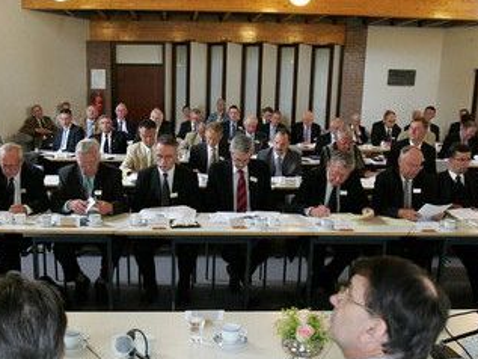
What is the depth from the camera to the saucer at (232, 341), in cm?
264.1
